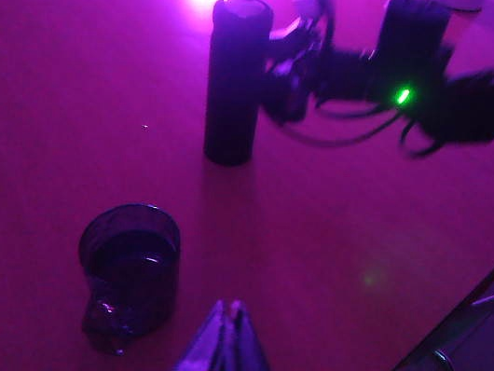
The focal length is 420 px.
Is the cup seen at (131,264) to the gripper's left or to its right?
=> left
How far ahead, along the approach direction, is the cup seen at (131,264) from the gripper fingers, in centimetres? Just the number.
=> 23.4
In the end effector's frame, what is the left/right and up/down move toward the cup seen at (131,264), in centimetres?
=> left 12.4 / down 21.3
